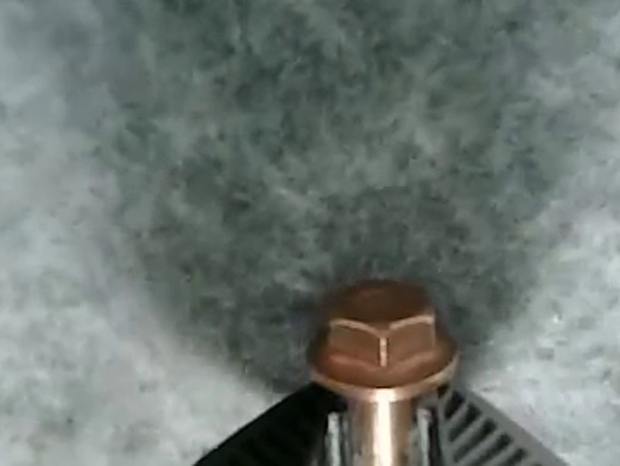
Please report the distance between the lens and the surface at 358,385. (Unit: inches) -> 4.5 inches.
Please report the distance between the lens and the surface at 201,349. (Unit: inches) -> 5.1 inches.
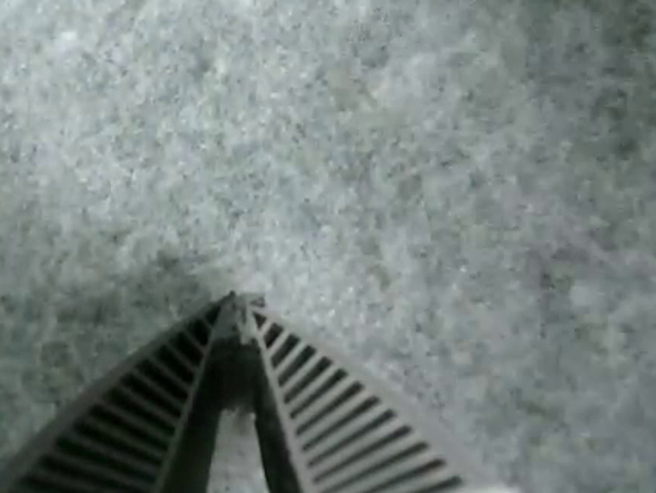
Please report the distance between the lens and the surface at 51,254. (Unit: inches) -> 5.7 inches.
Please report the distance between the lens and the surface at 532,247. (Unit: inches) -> 5.6 inches.
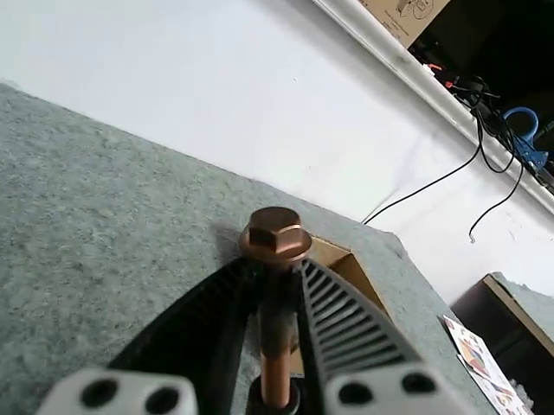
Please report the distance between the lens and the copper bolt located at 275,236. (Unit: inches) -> 4.5 inches.
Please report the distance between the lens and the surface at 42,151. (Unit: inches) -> 13.5 inches.
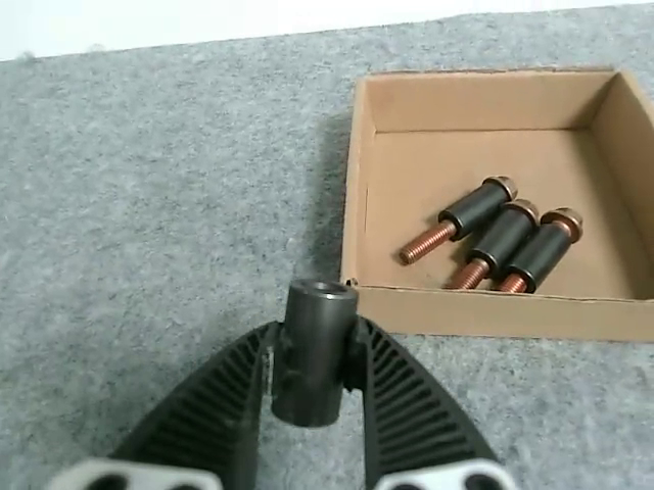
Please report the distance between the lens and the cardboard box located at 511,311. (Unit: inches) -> 7.4 inches.
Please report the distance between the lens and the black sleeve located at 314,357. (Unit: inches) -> 4.6 inches.
